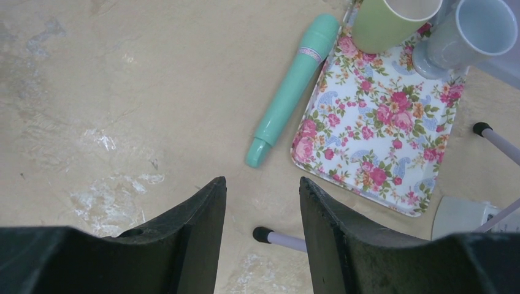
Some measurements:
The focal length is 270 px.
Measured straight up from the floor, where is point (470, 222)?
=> 2.0 inches
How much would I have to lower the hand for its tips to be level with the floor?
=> 8.4 inches
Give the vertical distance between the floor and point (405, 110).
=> 0.0 inches
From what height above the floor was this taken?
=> 14.3 inches
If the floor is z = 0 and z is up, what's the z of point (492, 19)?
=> 3.3 inches
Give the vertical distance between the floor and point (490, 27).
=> 3.1 inches
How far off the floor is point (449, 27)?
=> 3.4 inches
